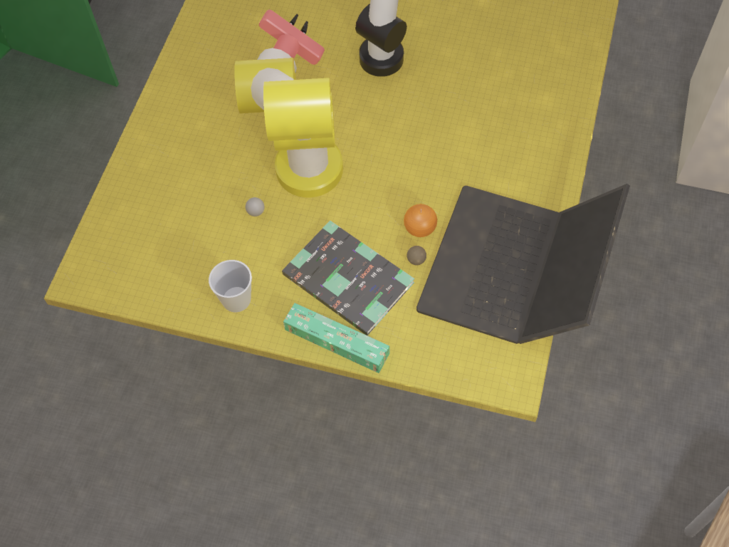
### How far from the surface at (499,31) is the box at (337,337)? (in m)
Just about 0.88 meters.

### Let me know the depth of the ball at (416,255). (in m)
The ball at (416,255) sits about 1.96 meters away.

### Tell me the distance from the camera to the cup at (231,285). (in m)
Roughly 1.97 meters.

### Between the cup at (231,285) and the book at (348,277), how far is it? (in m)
About 0.23 meters, straight-line.

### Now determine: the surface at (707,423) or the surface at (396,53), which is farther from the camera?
The surface at (707,423) is further away.

